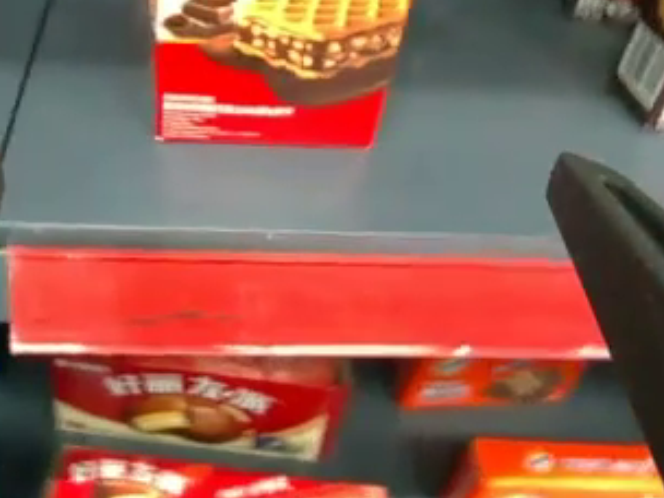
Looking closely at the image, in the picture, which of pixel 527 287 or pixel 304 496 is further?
pixel 304 496

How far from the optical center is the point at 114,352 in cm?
26.1

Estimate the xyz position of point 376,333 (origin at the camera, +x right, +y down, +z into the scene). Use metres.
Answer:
(0.016, 0.032, 0.284)

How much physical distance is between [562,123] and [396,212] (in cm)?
12.1

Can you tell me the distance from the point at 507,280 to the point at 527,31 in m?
0.208

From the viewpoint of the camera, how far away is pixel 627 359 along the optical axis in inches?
4.23

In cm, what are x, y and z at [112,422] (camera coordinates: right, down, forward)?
(-19.4, 15.3, 61.9)

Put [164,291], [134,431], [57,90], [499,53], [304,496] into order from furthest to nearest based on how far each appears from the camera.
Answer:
[134,431] > [304,496] > [499,53] > [57,90] > [164,291]

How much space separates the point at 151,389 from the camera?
594 millimetres

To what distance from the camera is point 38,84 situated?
31.3 centimetres

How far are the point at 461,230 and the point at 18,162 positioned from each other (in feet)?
0.591

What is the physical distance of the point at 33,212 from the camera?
253mm

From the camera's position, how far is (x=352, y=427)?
0.687 m

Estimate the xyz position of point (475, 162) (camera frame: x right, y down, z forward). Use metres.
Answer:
(0.063, -0.039, 0.329)

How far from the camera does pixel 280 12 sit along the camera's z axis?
0.272m

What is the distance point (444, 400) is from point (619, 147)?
42.0 centimetres

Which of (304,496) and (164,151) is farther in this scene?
(304,496)

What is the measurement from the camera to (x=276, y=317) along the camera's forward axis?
273 millimetres

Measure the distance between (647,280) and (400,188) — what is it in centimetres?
20.8

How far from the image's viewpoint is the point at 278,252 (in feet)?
0.909

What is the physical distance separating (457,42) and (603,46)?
0.090m

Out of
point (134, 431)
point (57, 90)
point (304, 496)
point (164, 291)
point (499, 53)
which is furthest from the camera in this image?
point (134, 431)

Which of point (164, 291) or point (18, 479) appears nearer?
point (164, 291)
